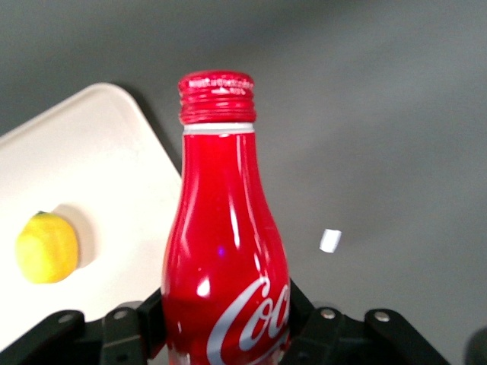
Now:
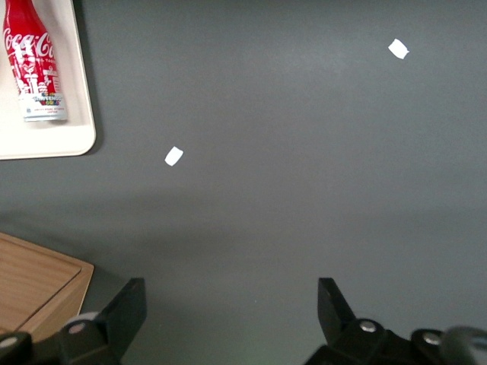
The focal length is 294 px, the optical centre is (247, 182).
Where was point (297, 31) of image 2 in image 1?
[437, 21]
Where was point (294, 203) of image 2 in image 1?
out of view
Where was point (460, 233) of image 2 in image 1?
out of view
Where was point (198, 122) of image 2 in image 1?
[345, 191]
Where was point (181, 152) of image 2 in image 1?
[336, 233]
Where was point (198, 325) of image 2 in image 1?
out of view
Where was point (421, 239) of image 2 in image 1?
out of view
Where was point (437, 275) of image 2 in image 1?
out of view
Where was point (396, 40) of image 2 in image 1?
out of view
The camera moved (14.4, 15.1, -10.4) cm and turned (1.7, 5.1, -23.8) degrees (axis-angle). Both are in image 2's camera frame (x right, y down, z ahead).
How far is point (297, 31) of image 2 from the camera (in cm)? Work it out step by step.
Same point in image 1: (437, 21)
Lens distortion: small
Corrected for the turn = (437, 21) rotated by (-1.7, -5.1, 23.8) degrees = (443, 119)
Parallax in x = 443 − 297 = 146 px
Pixels from centre = 443 − 247 = 196 px
Depth = (focal length × move right − pixels from centre × move ahead) / parallax = (294 × 14.4 − 196 × (-10.4)) / 146 = (4233.6 − (-2038.4)) / 146 = 6272 / 146 = 43.0 cm
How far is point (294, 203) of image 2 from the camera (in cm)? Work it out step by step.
Same point in image 1: out of view, so can't triangulate
Depth ≈ 48.6 cm
